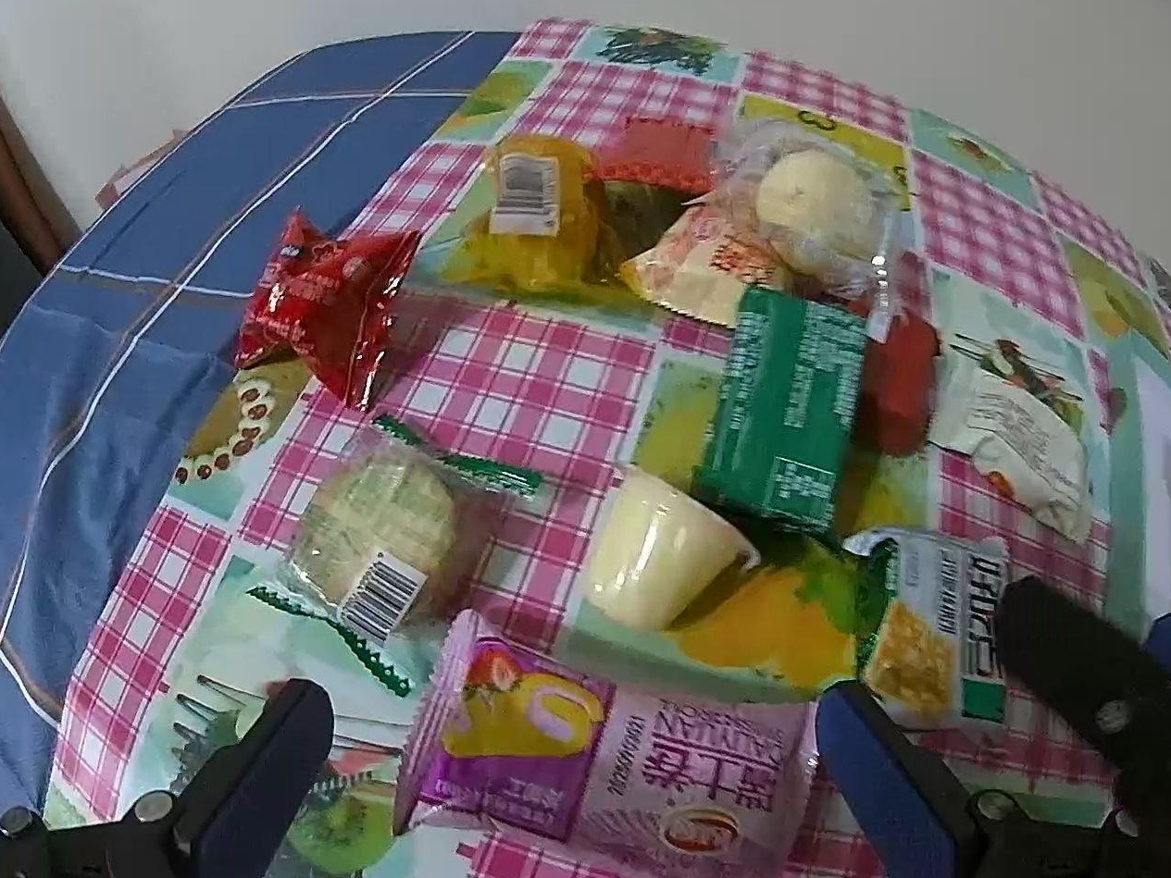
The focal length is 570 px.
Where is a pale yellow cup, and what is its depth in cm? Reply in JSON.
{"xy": [657, 553], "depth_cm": 14.2}
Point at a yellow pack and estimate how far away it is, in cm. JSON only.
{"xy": [537, 210], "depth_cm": 18.3}
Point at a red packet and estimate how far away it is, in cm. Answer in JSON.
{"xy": [324, 302], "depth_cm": 17.4}
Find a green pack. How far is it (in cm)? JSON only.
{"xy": [788, 403], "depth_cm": 15.7}
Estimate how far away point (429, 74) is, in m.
0.330
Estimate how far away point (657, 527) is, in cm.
14.1
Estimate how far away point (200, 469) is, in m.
0.192
